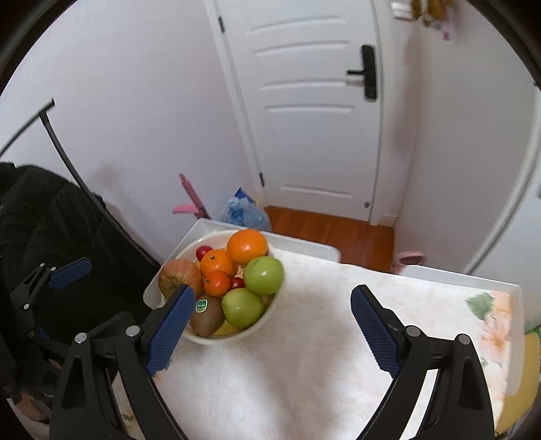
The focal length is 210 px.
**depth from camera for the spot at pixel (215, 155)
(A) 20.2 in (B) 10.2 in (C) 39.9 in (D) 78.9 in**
(C) 39.9 in

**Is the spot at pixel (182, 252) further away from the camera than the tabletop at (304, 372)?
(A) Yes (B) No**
(A) Yes

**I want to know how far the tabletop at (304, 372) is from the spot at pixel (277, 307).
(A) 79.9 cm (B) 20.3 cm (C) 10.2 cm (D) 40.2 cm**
(C) 10.2 cm

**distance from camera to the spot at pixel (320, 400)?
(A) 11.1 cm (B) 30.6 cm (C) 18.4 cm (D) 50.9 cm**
(C) 18.4 cm

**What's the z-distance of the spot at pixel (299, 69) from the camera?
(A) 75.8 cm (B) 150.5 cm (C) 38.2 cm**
(A) 75.8 cm

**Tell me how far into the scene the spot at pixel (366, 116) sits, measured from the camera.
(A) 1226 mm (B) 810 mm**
(B) 810 mm

